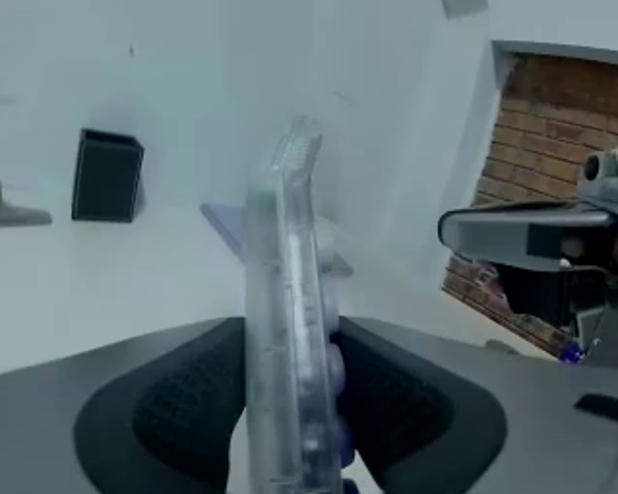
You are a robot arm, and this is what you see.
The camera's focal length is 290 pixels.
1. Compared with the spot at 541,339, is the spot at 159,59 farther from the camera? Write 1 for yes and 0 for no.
0
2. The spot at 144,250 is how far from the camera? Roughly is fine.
0.37 metres
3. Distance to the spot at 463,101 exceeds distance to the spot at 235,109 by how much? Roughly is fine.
0.27 metres
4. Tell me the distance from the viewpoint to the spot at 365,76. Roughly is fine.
0.66 metres
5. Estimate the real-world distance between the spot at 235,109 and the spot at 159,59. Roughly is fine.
0.17 metres
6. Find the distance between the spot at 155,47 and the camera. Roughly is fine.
0.36 metres
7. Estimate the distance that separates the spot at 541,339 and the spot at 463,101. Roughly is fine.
0.83 metres
